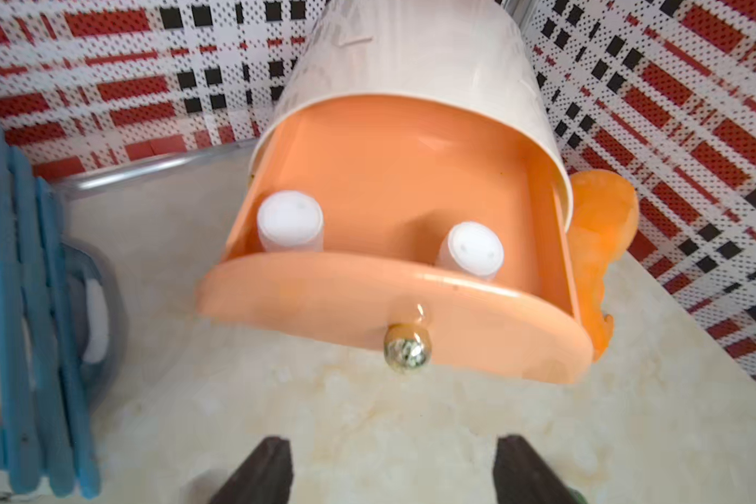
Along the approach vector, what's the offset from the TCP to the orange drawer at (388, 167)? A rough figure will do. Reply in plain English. The remaining forward travel before the fingers are even with the orange drawer at (388, 167) is 8 inches.
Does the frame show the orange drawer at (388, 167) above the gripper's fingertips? Yes.
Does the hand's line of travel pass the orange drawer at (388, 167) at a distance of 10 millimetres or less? No.
